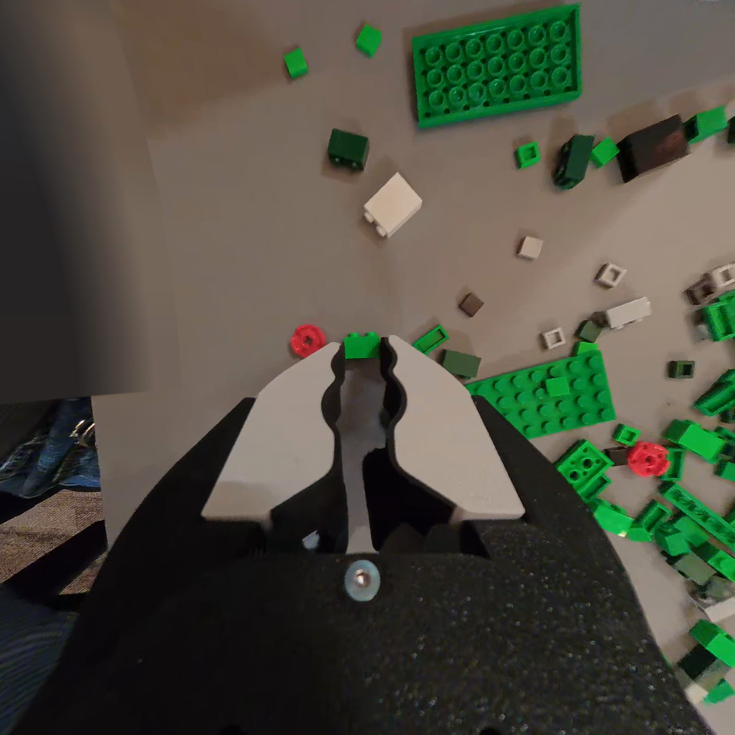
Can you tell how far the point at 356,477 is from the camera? Estimated at 0.158 m.
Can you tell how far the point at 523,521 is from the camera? Estimated at 0.062 m.
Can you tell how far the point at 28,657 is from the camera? Estimated at 0.144 m.
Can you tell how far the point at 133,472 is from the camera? Estimated at 0.168 m.
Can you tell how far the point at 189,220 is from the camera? Estimated at 0.148 m.
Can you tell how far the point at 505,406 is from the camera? Estimated at 0.142 m.
